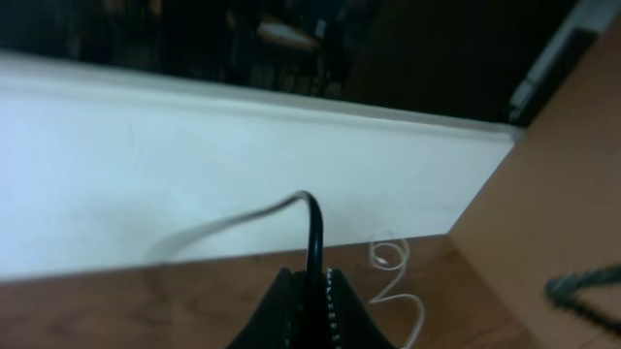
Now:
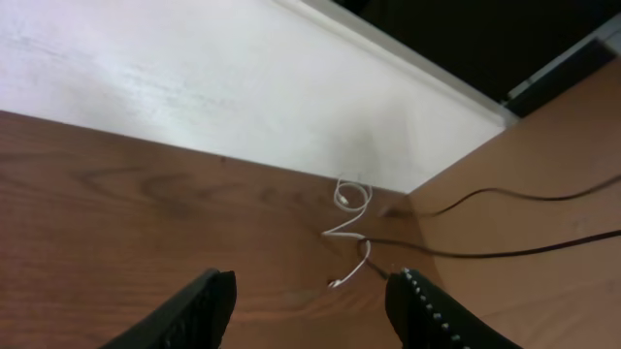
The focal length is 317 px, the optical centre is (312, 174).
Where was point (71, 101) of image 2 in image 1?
[115, 248]
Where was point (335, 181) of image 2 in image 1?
[368, 245]
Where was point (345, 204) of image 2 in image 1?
[385, 264]
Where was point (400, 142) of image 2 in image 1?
[416, 189]
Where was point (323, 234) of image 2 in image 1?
[370, 303]
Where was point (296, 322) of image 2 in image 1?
out of view
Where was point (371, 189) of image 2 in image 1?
[405, 242]
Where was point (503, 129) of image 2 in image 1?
[512, 144]
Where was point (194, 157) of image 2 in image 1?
[229, 264]
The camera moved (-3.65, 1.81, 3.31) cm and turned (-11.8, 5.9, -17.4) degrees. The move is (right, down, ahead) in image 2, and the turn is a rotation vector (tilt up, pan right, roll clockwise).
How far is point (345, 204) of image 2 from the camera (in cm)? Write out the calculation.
Match in image 1: (385, 264)
Lens distortion: small
Without the rotation = (385, 264) rotated by (11.8, -5.9, 17.4) degrees = (331, 208)
Disparity in x = 331 - 345 = -14 px
Pixels from centre = 331 - 312 = 19 px
Depth = (focal length * move right - pixels from centre * move ahead) / disparity = (317 * (-3.65) - 19 * 3.31) / (-14) = (-1157.05 - 62.89) / (-14) = -1219.94 / (-14) = 87.1 cm
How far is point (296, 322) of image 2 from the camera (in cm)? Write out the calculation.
Match in image 1: out of view, so can't triangulate
Depth: about 58.4 cm
